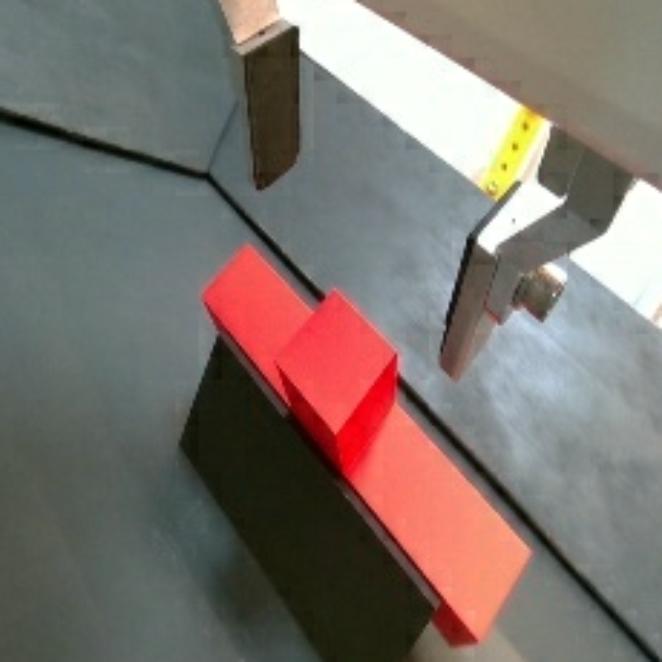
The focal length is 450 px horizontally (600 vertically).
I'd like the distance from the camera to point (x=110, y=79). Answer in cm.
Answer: 41.4 cm
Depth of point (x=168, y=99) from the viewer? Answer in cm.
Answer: 46.9 cm
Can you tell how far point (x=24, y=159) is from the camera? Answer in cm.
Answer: 32.2 cm
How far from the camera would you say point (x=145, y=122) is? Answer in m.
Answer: 0.445 m
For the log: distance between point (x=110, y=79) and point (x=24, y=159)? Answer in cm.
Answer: 12.4 cm
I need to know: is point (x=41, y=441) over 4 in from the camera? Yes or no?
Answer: Yes
